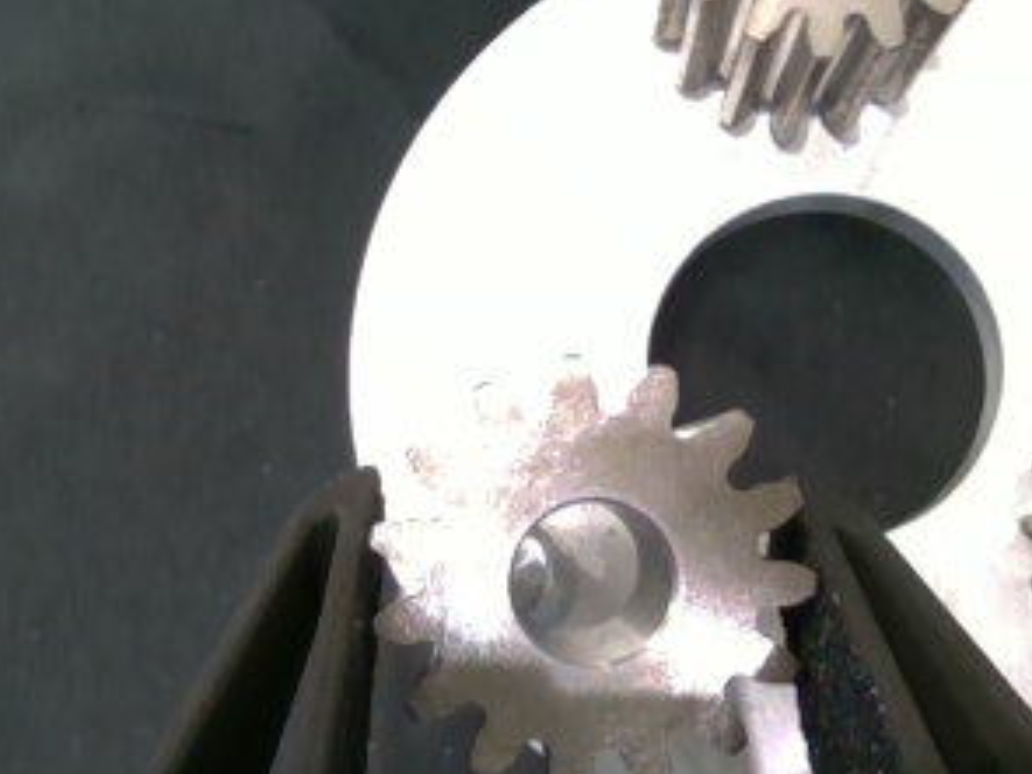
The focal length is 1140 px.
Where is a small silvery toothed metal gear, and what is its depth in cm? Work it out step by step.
Position in the image: (813, 1)
Edge pixels: (655, 33), (946, 33)
Span in the image = 946 - 655 = 291 px
Actual span ~ 3.8 cm
Distance from the camera = focal length * actual span / span in the image = 1140 * 3.8 / 291 = 14.9 cm
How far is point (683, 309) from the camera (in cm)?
17.2
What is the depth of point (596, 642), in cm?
10.8
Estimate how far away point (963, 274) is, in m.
0.165
